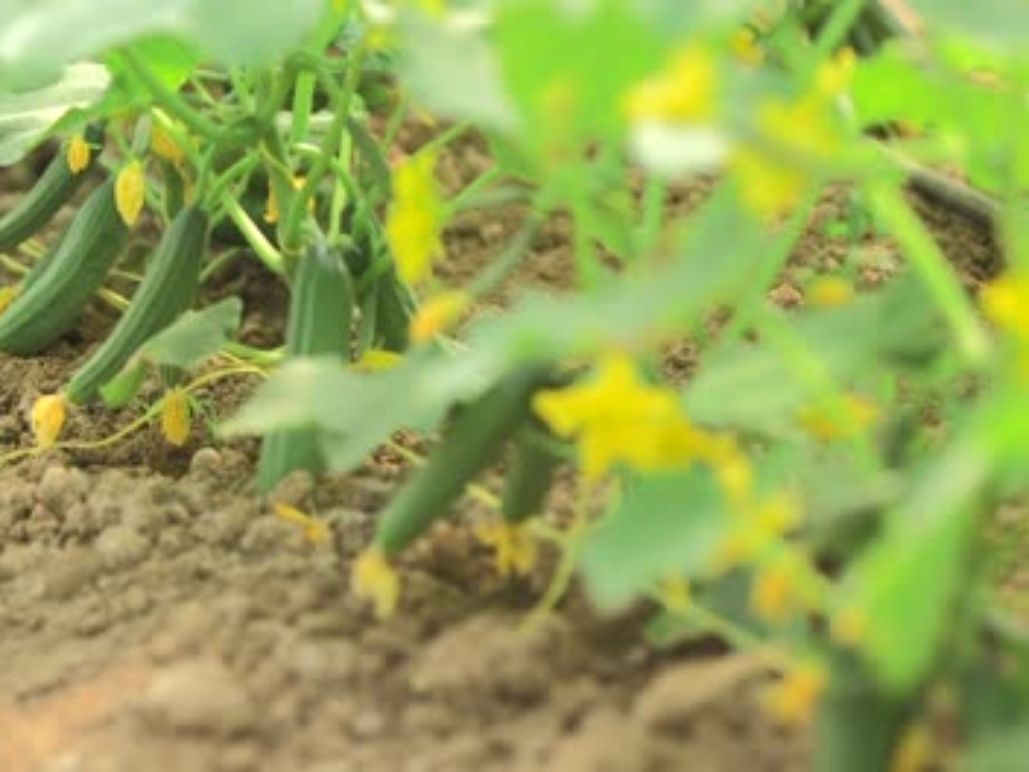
the green leaf at (x=504, y=349) len	0.20 m
farther from viewpoint the green leaf at (x=504, y=349) vs the green cucumber at (x=311, y=340)	The green cucumber
required jaw opening for the yellow flower at (x=621, y=422)	0.04 m
the green stem at (x=325, y=153) camera depth	1.51 m
the green cucumber at (x=311, y=340) major axis length	0.11 m
